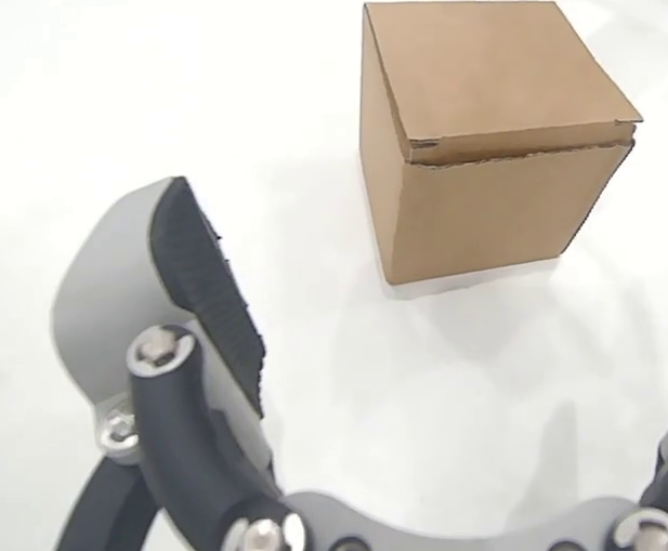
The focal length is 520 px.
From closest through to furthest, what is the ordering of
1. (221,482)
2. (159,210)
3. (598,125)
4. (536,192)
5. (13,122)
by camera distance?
(221,482) < (159,210) < (598,125) < (536,192) < (13,122)

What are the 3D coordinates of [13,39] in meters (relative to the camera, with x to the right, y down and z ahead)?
(-0.175, -0.129, 0.304)

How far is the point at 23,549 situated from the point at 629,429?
0.215 metres

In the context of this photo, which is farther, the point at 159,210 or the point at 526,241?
the point at 526,241

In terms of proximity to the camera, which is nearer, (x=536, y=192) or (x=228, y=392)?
(x=228, y=392)

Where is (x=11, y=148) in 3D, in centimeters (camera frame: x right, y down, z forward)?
(-15.1, -6.0, 27.1)

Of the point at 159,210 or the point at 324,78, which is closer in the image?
the point at 159,210

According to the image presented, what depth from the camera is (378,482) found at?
0.196 m

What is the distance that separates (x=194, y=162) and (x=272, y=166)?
37 mm

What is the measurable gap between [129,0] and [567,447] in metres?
0.337

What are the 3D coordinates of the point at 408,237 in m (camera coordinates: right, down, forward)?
(0.028, -0.014, 0.197)

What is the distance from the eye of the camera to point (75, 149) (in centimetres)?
27.0

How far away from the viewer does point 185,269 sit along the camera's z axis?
9.8 cm

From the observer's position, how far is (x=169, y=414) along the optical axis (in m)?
0.080

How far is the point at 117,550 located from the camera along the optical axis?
0.088 metres

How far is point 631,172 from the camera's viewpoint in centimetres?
25.3

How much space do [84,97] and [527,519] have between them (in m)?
0.283

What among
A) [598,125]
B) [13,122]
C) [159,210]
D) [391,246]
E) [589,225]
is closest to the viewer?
[159,210]

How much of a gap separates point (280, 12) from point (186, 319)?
278 mm

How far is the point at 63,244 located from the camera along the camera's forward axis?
24.7 cm

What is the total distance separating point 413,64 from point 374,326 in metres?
0.108

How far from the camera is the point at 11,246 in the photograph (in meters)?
0.247

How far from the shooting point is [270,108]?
0.280 meters
